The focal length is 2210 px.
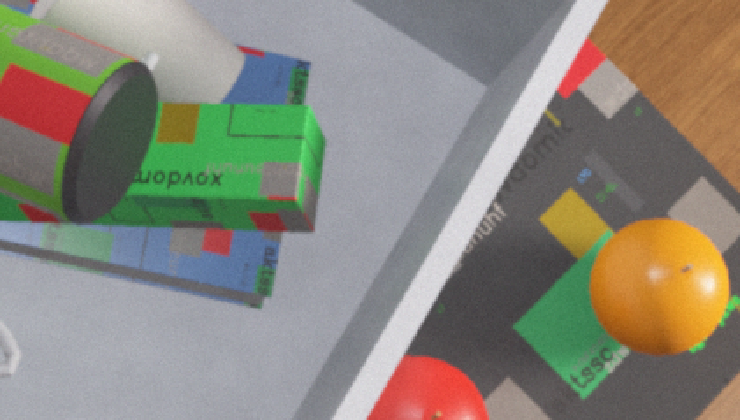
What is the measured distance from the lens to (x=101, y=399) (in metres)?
1.062

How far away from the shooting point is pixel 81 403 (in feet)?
3.476

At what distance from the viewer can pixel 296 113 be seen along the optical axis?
0.975m

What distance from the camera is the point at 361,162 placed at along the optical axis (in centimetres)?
113.0

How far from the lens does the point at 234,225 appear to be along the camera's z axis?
99.4 cm
